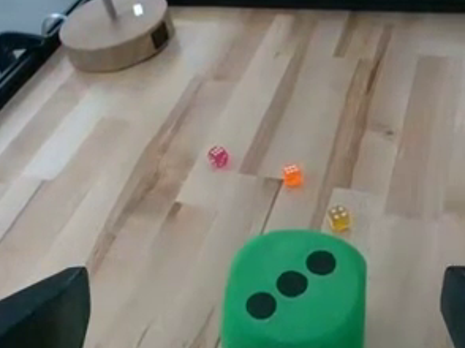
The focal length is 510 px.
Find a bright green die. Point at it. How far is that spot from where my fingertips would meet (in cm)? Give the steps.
Where the fingertips would meet: pixel (270, 285), depth: about 11.0 cm
Bright green die: pixel (293, 318), depth: about 27.2 cm
Ahead = object depth - fingertip depth = 27.2 - 11.0 = 16.2 cm
Right of the fingertips: about 2.7 cm
Down from the fingertips: about 4.6 cm
Straight-line distance = sqrt(ahead^2 + right^2 + down^2) = sqrt(16.2^2 + 2.7^2 + 4.6^2) = 17.1 cm
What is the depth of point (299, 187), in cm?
43.9
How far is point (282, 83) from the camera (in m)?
0.540
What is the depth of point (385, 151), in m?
0.449
